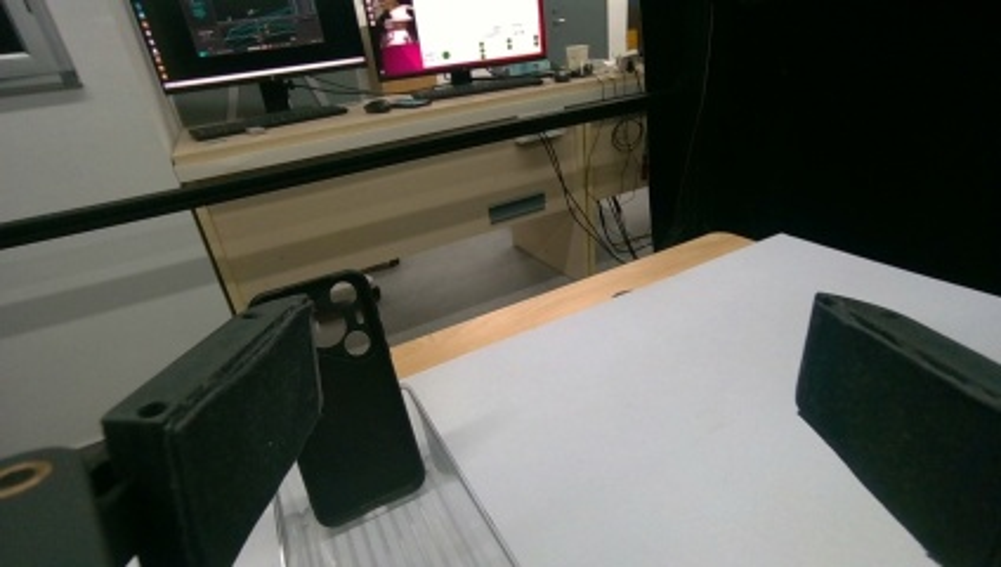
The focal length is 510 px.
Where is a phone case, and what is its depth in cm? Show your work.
Location: (360, 402)
Edges: (309, 281), (376, 505)
Span in pixels = sqrt((376 - 309)^2 + (505 - 281)^2) = 234 px
Actual span: about 16.4 cm
Depth = focal length * actual span / span in pixels = 510 * 16.4 / 234 = 35.7 cm
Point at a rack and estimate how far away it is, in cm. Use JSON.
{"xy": [404, 532], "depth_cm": 34.2}
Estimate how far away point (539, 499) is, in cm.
35.8
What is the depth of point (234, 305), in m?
1.41
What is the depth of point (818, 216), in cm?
131.1
